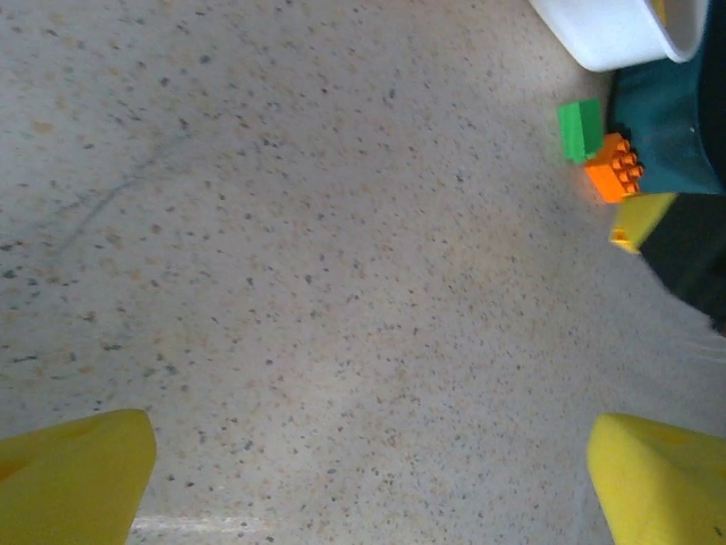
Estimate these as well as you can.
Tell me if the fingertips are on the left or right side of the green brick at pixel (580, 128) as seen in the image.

left

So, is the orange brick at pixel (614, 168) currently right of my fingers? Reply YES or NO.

YES

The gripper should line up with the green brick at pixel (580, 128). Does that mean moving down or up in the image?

up

